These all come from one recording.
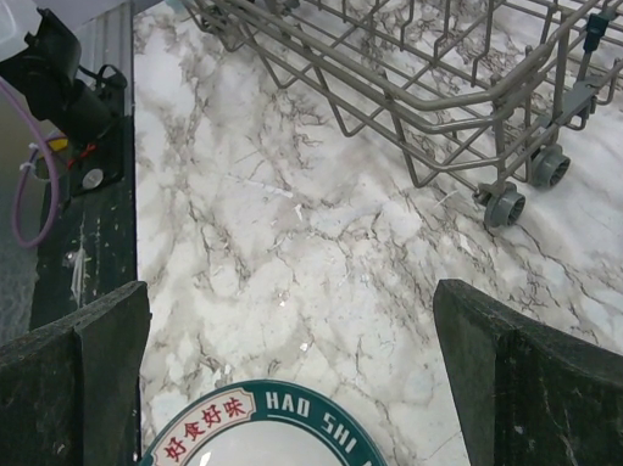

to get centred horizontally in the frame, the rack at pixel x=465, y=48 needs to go left.
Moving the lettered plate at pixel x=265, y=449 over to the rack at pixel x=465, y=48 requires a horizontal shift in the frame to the right.
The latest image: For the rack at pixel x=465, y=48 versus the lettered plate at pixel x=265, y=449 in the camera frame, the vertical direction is up.
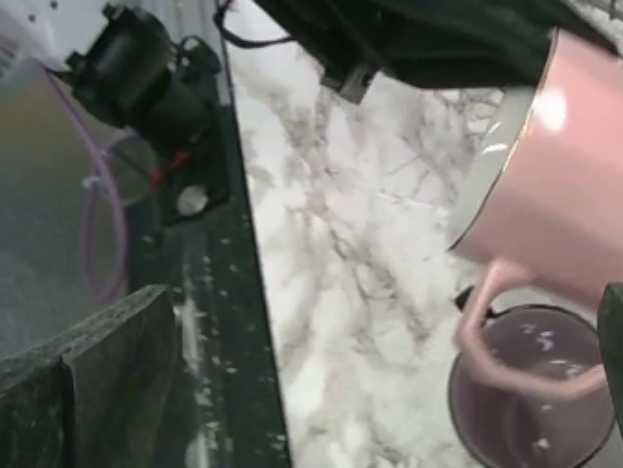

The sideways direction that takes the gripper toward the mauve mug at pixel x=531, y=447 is right.
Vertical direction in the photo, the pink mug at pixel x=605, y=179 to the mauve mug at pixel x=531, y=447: down.
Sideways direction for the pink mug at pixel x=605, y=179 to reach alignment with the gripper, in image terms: left.
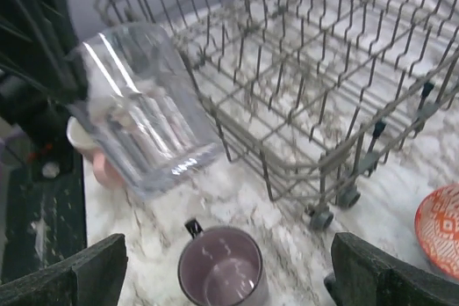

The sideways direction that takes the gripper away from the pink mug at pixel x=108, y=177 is right.
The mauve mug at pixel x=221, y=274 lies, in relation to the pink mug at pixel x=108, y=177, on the right side of it in the image.
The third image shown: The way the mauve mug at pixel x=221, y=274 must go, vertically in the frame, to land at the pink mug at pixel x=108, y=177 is up.
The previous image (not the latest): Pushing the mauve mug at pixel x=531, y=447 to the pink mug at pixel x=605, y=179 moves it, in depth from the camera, closer
